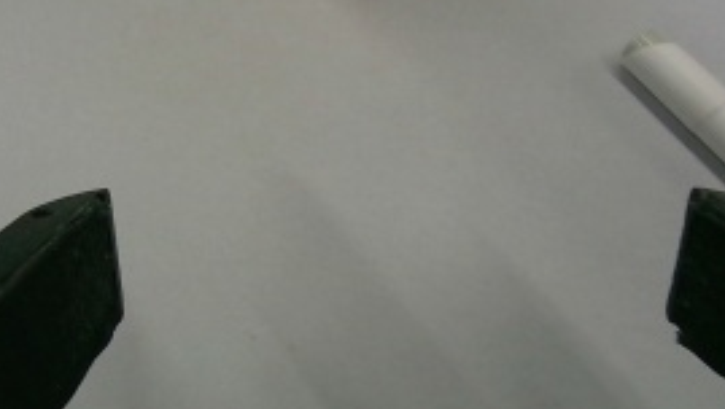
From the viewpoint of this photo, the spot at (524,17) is 170 millimetres away.
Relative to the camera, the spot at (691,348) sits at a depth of 89 millimetres.
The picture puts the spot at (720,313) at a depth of 83 millimetres.
